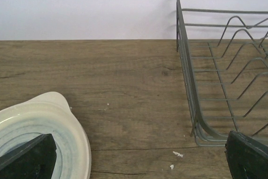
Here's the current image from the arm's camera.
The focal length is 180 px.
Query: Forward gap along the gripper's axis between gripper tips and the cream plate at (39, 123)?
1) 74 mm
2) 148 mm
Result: 2
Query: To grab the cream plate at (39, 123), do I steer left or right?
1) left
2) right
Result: 1
